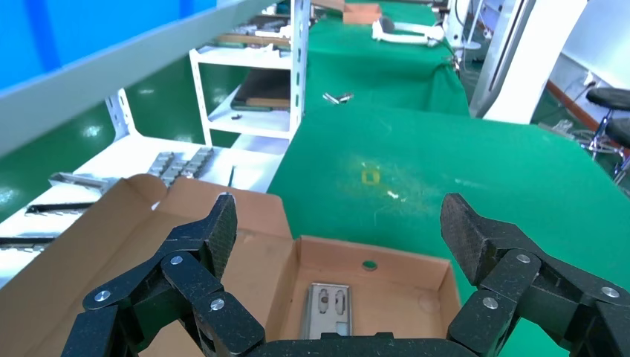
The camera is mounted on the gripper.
Q1. Distance of the spot at [189, 212] from the lens (cm)?
A1. About 38.0 centimetres.

Q2. How far does the spot at [307, 294] lie from the point of view of this shot (cm)?
A2. The camera is 37.1 centimetres from the spot at [307, 294].

Q3. Estimate the distance that separates the spot at [590, 98] and the spot at [582, 111]. Give it in cm.
A3. Approximately 76.5 centimetres.

Q4. What is the direct line distance between the spot at [464, 256] and the spot at [307, 294] (cm)?
A4. approx 26.7 centimetres

